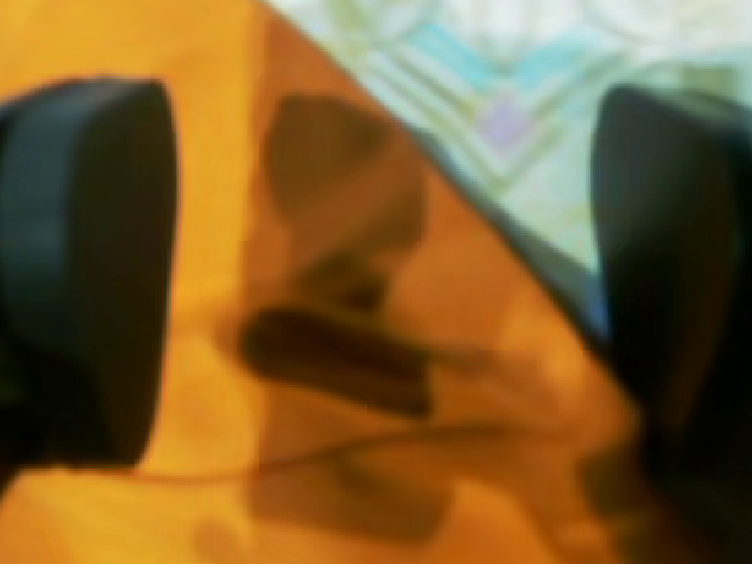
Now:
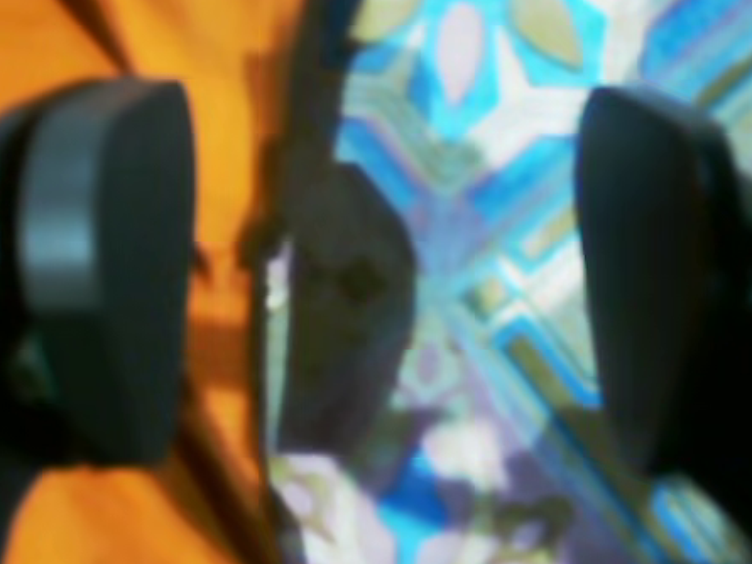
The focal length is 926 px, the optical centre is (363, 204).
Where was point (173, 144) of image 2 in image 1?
on the gripper
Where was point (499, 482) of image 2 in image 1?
out of view
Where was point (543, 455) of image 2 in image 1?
out of view
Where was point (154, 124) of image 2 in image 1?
on the gripper
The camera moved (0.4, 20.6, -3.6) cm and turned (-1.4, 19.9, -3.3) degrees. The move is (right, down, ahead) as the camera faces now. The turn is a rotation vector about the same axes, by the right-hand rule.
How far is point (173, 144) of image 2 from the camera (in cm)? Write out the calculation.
Match in image 1: it moves with the camera, so can't triangulate
Depth ≈ 10.4 cm
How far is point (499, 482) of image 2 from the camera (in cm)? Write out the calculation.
Match in image 1: out of view, so can't triangulate
Depth ≈ 17.6 cm
